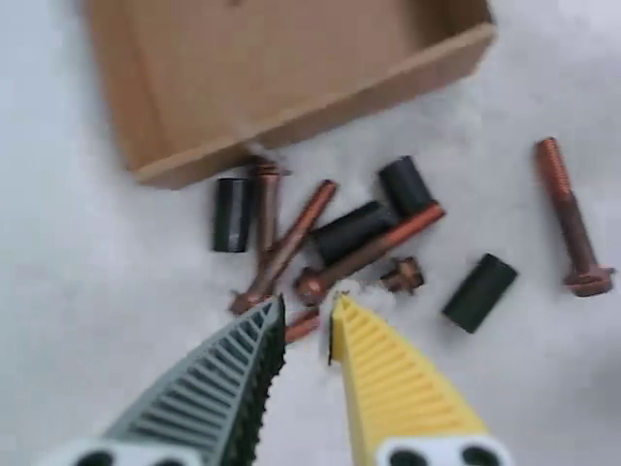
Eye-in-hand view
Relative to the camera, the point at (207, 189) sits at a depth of 22.9 centimeters.
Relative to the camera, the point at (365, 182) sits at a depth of 22.3 centimeters.
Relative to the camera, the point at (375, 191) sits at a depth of 22.2 centimeters.
